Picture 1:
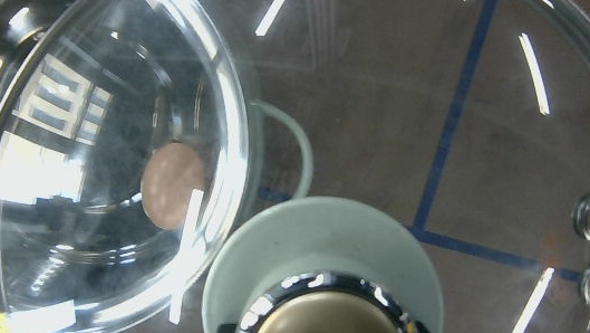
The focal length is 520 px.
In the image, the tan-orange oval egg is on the left.
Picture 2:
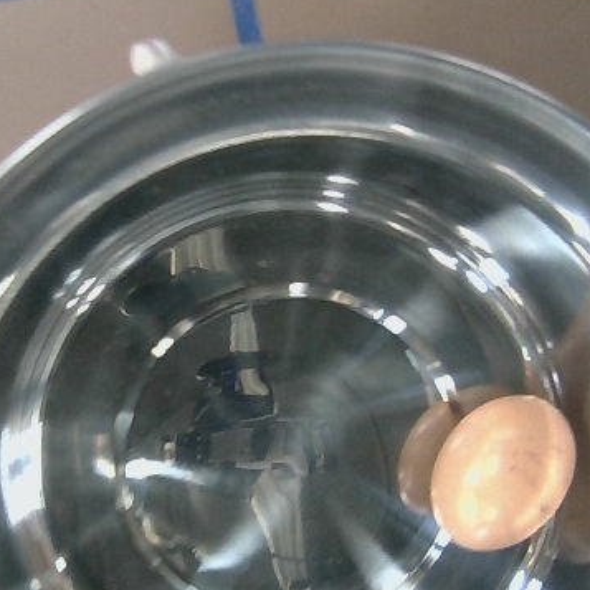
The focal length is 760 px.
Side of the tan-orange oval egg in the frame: right.
